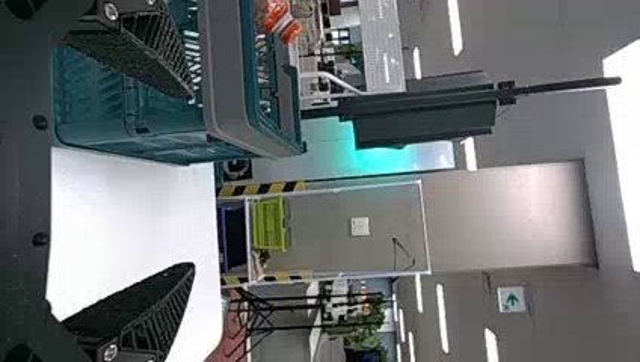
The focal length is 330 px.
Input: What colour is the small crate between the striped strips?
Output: yellow-green
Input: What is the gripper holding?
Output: The gripper is open and isn't holding anything.
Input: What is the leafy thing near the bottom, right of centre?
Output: a potted plant
Input: What is the depth value of the basket seen at (227, 91)? (in cm) Leave out the unit.
Output: 34
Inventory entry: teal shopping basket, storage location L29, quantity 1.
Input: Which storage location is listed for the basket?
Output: The basket's storage location is L29.
